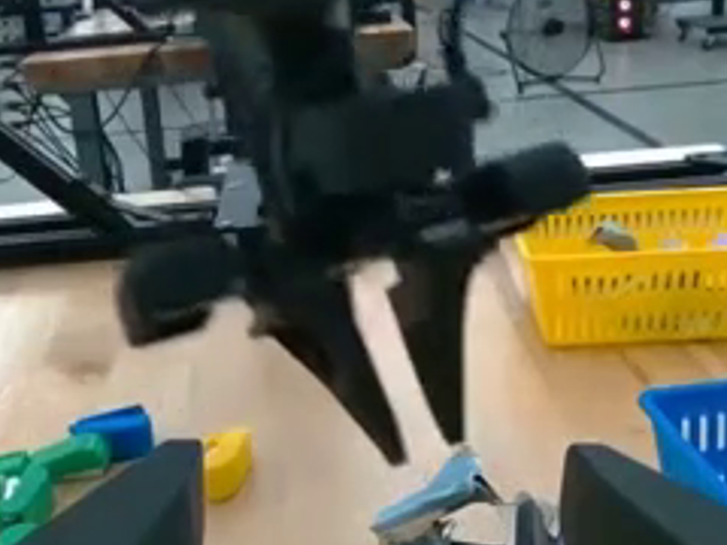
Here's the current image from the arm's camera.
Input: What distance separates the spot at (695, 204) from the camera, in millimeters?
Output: 639 mm
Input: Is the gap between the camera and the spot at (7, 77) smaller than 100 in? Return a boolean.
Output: true
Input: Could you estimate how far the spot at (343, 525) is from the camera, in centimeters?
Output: 42.1 cm
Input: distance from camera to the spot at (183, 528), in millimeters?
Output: 90 mm
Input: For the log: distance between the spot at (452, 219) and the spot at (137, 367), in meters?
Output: 0.264 m
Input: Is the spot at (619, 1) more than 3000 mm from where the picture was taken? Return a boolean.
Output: true
